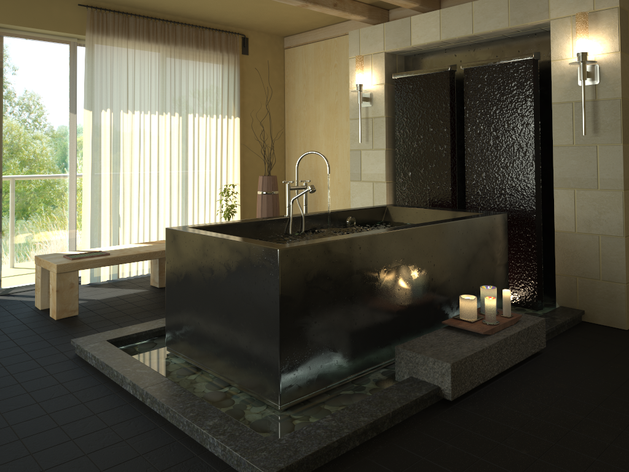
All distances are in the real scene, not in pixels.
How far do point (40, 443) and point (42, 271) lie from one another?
2225 mm

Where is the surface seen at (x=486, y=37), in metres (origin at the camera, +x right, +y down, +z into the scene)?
(1.36, -1.51, 4.32)

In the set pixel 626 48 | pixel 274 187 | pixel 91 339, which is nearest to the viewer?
pixel 91 339

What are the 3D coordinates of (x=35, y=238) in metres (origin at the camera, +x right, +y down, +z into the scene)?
(-2.51, 0.10, 4.89)

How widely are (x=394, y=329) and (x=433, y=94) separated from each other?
2.32 meters

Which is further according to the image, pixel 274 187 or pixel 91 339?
pixel 274 187

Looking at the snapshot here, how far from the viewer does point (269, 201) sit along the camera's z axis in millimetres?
5467

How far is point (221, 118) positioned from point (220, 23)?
986 millimetres

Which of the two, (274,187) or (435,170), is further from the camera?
(274,187)

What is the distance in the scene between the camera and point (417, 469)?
2126 millimetres

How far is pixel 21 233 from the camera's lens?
481 cm

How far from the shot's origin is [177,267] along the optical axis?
316 centimetres

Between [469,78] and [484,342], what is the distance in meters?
2.31

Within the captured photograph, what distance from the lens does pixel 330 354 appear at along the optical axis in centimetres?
275

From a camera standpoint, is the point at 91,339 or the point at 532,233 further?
the point at 532,233

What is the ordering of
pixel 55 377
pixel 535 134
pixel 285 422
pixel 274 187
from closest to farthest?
pixel 285 422
pixel 55 377
pixel 535 134
pixel 274 187

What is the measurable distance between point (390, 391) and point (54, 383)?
1784mm

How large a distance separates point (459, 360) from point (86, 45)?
4155mm

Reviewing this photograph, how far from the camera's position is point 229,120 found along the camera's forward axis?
591 cm

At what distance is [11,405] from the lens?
2.66 metres

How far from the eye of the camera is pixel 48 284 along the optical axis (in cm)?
429

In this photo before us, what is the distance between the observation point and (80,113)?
200 inches

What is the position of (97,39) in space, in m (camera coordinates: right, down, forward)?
(-1.95, -1.69, 4.88)
